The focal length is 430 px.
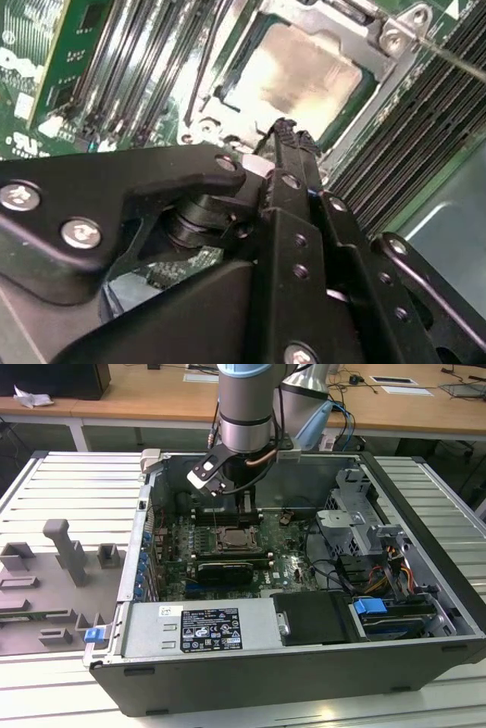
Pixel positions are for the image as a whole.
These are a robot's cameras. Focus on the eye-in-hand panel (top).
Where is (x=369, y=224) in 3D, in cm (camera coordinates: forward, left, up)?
(21.9, -6.4, -2.2)

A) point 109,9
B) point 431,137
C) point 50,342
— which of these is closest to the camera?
point 50,342

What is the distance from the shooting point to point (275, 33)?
163 millimetres

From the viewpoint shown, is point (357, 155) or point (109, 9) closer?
point (109, 9)

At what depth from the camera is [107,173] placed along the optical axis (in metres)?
0.09

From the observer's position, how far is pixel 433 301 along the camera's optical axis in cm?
10.2

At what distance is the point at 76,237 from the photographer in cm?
6.8

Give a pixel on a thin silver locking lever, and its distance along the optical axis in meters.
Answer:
(461, 63), 0.172 meters

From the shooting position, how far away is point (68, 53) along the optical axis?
15.2 centimetres

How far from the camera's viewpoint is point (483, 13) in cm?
16.1

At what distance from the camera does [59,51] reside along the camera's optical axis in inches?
5.75

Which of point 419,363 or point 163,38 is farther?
point 163,38

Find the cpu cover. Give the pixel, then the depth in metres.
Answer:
(345, 18), 0.160 metres

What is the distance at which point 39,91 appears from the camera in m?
0.15

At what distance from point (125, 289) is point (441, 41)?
22.2cm

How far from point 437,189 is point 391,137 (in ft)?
0.13

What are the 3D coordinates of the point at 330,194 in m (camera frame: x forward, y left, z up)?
(0.131, -0.027, -0.004)

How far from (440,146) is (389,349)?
0.14 metres

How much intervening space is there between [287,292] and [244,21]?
121 millimetres
